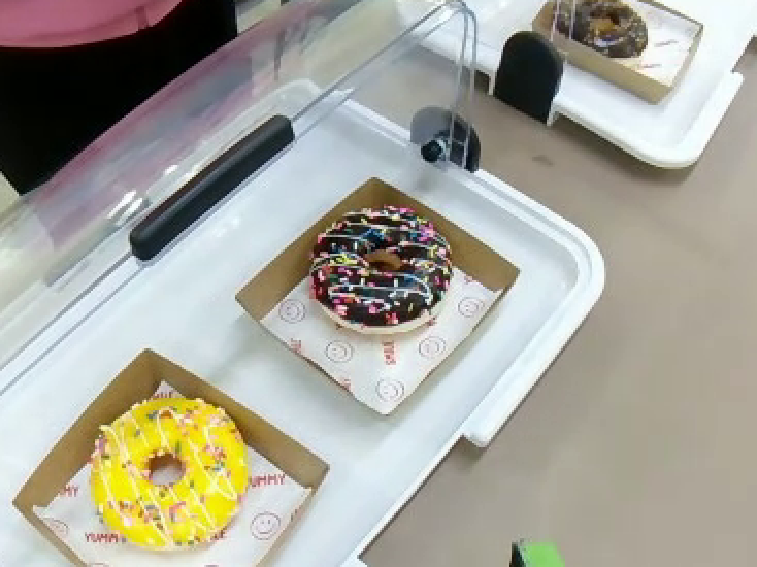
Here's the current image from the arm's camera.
I'm about to grab the yellow donut @ (186,438). How wide is it?
Answer:
Looks like 9.2 cm.
Give your best guess for how wide the sprinkled donut @ (382,269) is.
Answer:
The sprinkled donut @ (382,269): about 9.2 cm.
